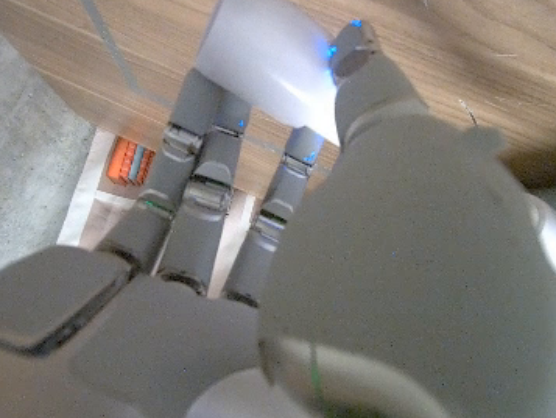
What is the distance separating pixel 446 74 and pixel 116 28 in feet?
1.072

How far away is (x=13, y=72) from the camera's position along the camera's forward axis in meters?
0.549

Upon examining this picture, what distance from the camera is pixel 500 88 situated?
0.802 ft

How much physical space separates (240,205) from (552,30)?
0.587 meters

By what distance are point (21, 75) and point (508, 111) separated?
2.229ft

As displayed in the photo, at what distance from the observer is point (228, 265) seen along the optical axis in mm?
702

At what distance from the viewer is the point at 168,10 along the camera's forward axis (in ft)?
1.010

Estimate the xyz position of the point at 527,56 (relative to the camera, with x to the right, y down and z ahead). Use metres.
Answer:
(0.151, -0.085, 0.218)

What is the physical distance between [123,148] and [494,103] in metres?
0.693

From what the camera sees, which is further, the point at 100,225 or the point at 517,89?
the point at 100,225

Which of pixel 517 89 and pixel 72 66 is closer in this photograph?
pixel 517 89

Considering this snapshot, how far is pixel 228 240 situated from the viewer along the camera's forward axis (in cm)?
71.5

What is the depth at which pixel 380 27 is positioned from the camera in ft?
0.785

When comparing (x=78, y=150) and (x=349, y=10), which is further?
(x=78, y=150)

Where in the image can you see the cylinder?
[262, 42]

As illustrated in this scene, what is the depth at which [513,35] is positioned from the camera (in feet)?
0.686

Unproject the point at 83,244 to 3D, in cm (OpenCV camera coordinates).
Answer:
(-40.4, 6.8, 70.2)

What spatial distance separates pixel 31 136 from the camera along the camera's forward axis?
62.6cm
